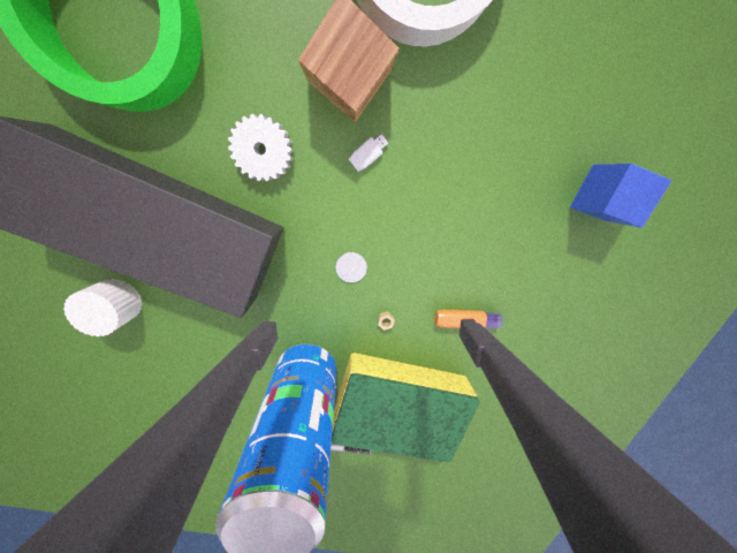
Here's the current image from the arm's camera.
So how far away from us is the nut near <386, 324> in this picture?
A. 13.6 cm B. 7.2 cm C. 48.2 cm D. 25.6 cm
D
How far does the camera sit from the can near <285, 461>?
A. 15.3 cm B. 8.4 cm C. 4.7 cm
A
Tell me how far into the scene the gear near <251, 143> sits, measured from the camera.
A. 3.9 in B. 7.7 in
B
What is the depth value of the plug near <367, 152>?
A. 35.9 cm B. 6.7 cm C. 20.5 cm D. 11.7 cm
C
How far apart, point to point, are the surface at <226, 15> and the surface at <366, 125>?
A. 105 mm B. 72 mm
A
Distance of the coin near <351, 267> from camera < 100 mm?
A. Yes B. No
B
